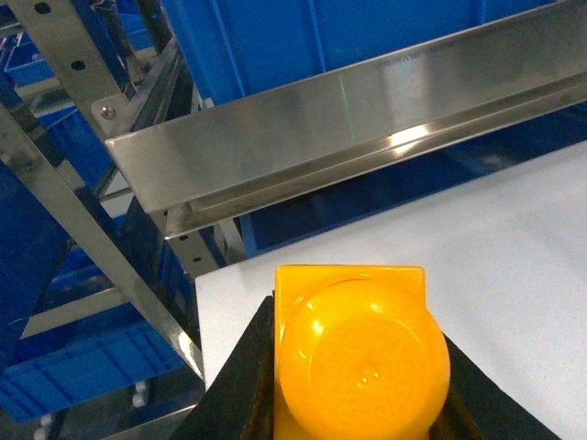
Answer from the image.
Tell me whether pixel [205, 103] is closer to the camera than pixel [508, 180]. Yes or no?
yes

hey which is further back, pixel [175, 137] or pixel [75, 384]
pixel [75, 384]

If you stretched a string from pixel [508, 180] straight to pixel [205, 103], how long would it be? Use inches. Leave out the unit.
13.5

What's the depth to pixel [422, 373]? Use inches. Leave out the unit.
2.4

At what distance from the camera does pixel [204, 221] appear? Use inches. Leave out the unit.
13.6

